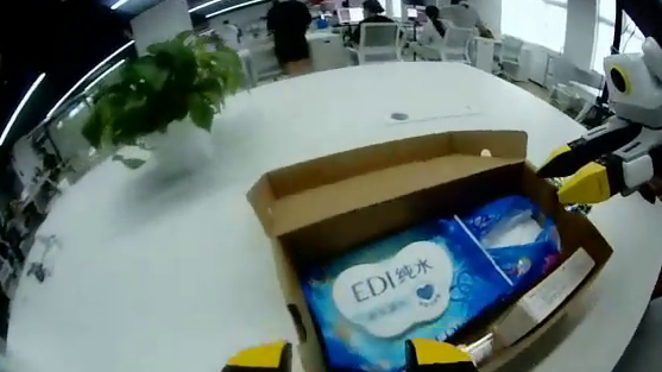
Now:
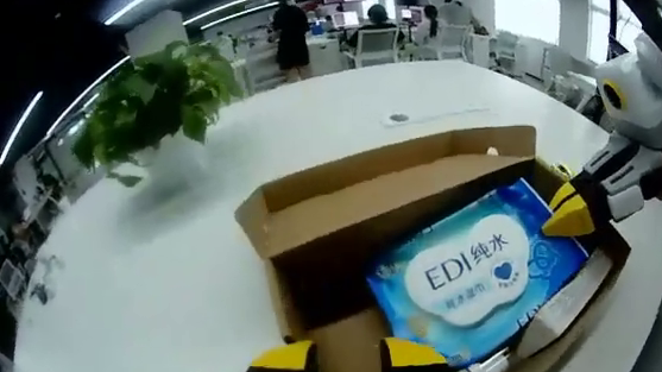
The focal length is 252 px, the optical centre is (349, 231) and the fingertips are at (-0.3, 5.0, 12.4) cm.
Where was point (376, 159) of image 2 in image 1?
[376, 154]
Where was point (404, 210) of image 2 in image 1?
[405, 201]
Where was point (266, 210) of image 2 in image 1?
[272, 195]
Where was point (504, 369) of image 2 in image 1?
[487, 353]
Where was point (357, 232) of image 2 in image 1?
[361, 217]
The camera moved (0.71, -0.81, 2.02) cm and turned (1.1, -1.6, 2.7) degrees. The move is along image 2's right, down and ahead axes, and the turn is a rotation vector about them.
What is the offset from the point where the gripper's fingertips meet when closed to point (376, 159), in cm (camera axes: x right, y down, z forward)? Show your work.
Same point in image 1: (376, 154)
Lens distortion: small
Without the rotation = (376, 154) rotated by (-1.1, 1.6, -2.7) degrees = (379, 158)
Disparity in x = 379 − 376 = 3 px, too small to triangulate
Estimated depth ≈ 33.0 cm
Right of the camera ≈ 3.6 cm
Down from the camera ≈ -9.6 cm
Offset = (right, down, depth) − fingertips = (3.6, -9.6, 33.0) − (-0.3, 5.0, 12.4) = (3.9, -14.6, 20.6) cm
Would closing now pinch that exact spot? no
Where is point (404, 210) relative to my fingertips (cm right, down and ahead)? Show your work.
Same point in image 1: (405, 201)
Lens distortion: small
Without the rotation = (405, 201) rotated by (-1.1, 1.6, -2.7) degrees = (411, 203)
Disparity in x = 411 − 404 = 7 px, too small to triangulate
Estimated depth ≈ 19.5 cm
Right of the camera = (x − centre x) × depth / focal length = (404 − 349) × 19.5 / 252 = 4.3 cm
Down from the camera = (y − centre y) × depth / focal length = (210 − 231) × 19.5 / 252 = -1.6 cm
Offset = (right, down, depth) − fingertips = (4.3, -1.6, 19.5) − (-0.3, 5.0, 12.4) = (4.6, -6.6, 7.1) cm
Would closing now pinch that exact spot? no
